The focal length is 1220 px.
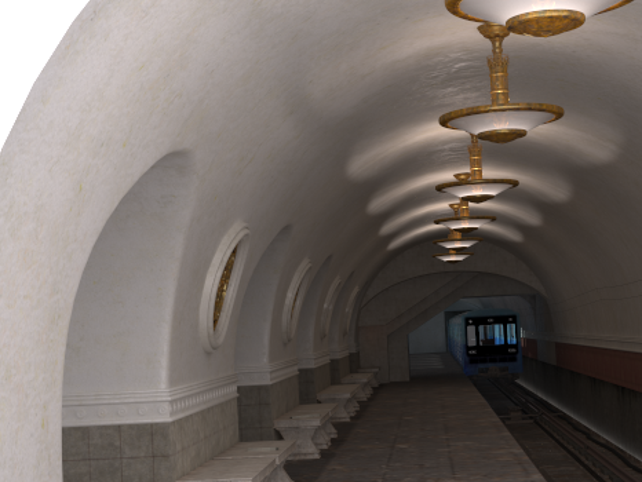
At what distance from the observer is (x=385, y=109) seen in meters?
12.3

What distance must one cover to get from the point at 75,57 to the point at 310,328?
53.0 ft

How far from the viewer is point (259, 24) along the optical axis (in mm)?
7371

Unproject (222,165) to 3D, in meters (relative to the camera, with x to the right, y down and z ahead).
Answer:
(-0.74, -0.56, 9.25)

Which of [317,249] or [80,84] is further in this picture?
[317,249]

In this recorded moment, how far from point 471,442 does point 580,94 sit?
19.2 ft

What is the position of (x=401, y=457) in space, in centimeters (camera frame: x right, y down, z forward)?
(99, 268, 1494)

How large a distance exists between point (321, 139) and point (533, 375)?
32.7 m

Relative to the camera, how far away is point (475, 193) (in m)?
14.5

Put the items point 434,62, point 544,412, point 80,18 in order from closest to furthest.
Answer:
point 80,18, point 434,62, point 544,412

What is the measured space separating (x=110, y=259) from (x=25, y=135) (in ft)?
13.2

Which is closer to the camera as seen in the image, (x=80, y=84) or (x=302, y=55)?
(x=80, y=84)

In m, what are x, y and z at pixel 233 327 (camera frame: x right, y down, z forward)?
(-0.89, 0.88, 12.52)

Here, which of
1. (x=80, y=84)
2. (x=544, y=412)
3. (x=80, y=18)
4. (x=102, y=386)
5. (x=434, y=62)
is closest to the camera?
(x=80, y=18)

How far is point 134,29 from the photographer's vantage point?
19.3 ft

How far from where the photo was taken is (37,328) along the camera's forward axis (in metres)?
6.27

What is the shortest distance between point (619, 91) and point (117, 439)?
575 centimetres

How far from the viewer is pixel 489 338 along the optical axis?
1755 inches

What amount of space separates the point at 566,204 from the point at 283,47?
1265 centimetres

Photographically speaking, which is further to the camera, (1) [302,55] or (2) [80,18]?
(1) [302,55]

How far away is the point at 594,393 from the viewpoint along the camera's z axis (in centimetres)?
2718

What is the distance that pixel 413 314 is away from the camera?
35426mm

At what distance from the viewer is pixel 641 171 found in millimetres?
14363
